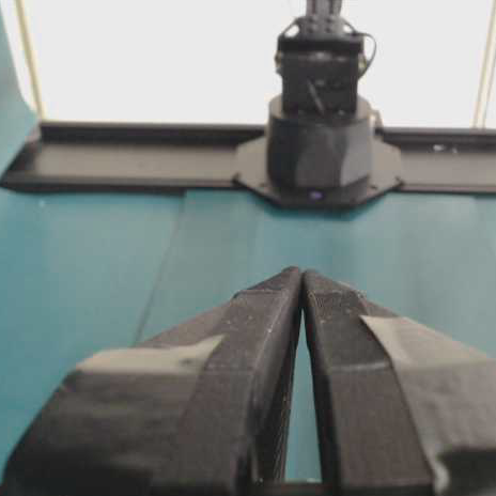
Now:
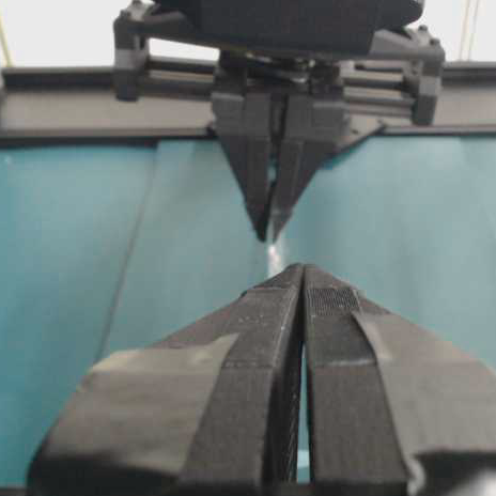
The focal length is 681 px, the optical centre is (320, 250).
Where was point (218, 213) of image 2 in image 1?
[240, 256]
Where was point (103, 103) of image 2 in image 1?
[133, 155]
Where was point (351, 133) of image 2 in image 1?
[369, 188]
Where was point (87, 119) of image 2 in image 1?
[118, 169]
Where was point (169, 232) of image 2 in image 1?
[193, 272]
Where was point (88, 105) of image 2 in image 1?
[120, 156]
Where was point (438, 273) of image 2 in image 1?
[452, 318]
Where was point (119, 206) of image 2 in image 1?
[146, 248]
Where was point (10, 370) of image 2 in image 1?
[35, 392]
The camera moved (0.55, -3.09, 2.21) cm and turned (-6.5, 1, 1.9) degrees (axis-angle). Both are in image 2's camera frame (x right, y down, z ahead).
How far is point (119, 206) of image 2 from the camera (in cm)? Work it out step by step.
Match in image 1: (146, 248)
Lens distortion: small
Without the rotation = (146, 248) rotated by (6.5, -1, -1.9) degrees = (131, 176)
Parallax in y = 176 - 206 = -30 px
Pixels from centre = 176 - 250 = -74 px
Depth = (focal length * move down - pixels from centre * move ahead) / parallax = (681 * (-3.09) - (-74) * 2.21) / (-30) = (-2104.29 - (-163.54)) / (-30) = -1940.75 / (-30) = 64.7 cm
